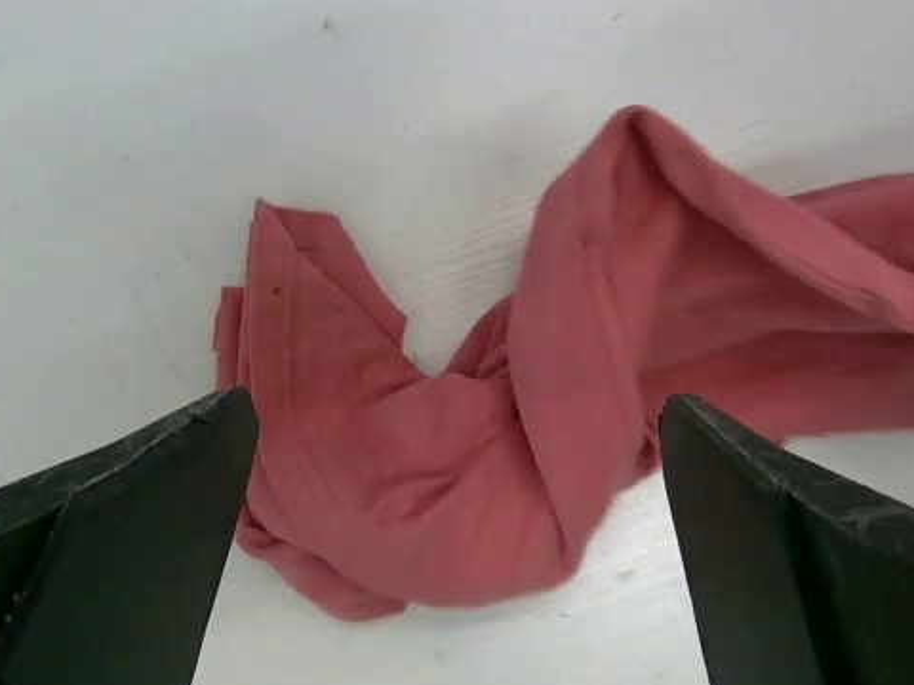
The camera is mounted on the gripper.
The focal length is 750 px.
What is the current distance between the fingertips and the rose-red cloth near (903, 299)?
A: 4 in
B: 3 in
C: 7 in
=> C
